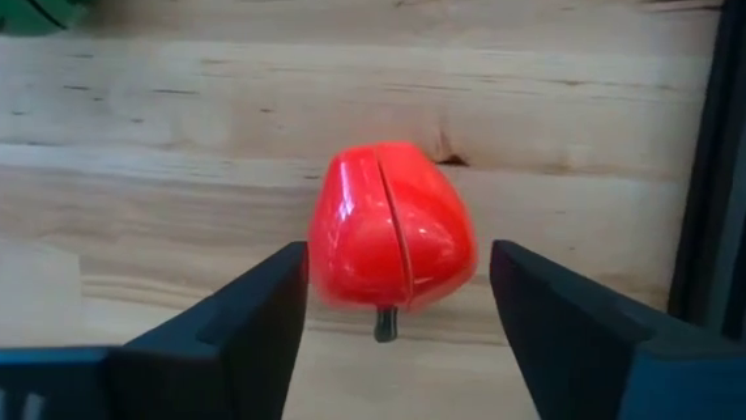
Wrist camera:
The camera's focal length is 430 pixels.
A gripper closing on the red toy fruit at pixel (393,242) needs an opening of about 5.4 cm.
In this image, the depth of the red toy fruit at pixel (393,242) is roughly 11.9 cm.
